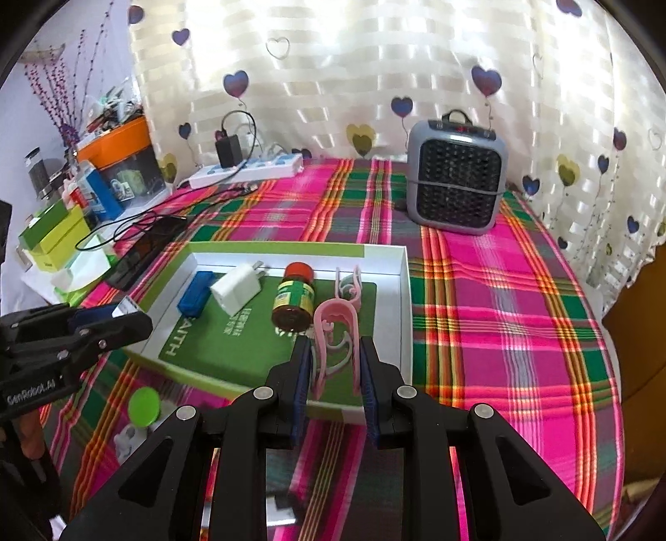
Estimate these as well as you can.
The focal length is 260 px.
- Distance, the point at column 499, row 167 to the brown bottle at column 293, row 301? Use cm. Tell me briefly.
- The distance is about 24.9 cm.
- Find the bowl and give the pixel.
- I can't spot any bowl.
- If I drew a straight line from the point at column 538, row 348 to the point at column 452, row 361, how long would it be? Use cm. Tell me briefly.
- Around 9.0 cm.
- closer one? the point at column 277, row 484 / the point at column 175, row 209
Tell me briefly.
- The point at column 277, row 484 is closer.
